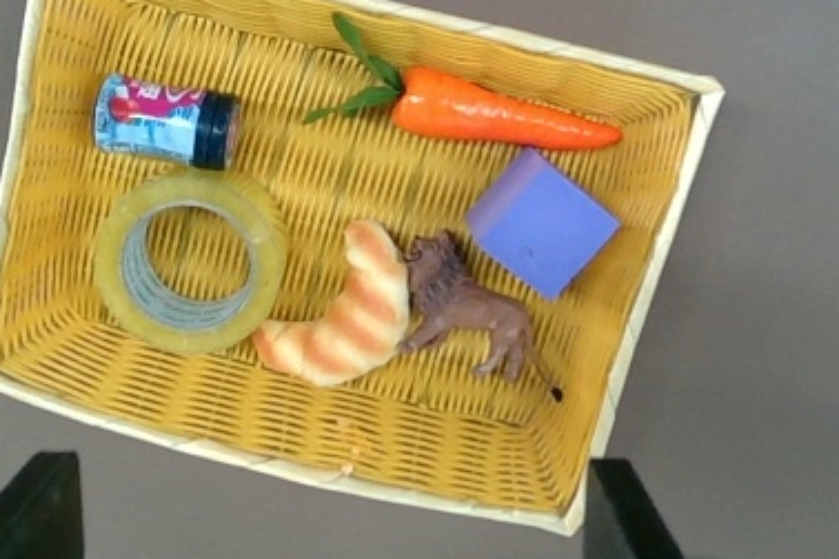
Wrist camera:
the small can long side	0.082 m
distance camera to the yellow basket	0.556 m
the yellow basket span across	0.379 m
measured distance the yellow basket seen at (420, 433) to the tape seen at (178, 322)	0.171 m
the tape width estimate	0.112 m
